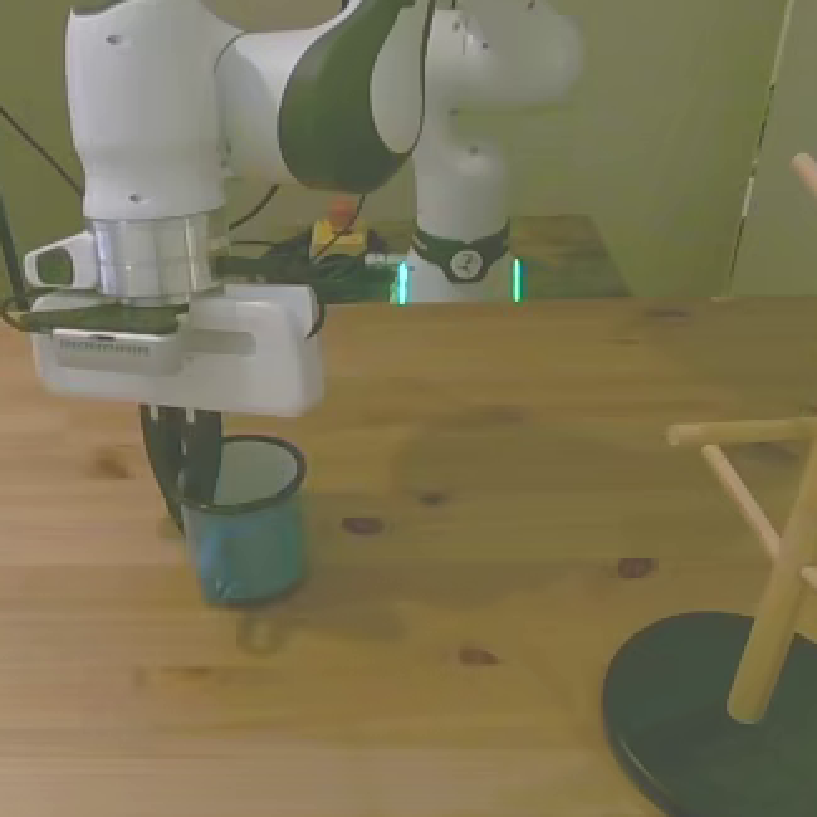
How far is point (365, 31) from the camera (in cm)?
57.7
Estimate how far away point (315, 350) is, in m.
0.616
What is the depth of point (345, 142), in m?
0.575
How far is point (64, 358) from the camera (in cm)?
66.3
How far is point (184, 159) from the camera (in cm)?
57.6
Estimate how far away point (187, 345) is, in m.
0.621
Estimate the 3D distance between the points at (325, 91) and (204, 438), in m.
0.236
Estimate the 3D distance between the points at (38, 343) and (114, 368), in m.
0.058
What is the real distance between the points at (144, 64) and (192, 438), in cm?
23.6
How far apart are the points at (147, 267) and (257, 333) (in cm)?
7.5
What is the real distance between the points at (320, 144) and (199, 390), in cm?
16.9
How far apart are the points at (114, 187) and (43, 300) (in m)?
0.108
